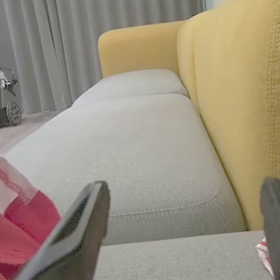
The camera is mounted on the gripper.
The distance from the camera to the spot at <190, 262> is 36 cm.
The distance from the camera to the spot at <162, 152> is 78 cm.
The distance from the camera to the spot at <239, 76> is 59 cm.
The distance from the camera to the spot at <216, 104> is 87 cm.
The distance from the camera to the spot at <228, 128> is 72 cm.
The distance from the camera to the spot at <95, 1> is 360 cm.
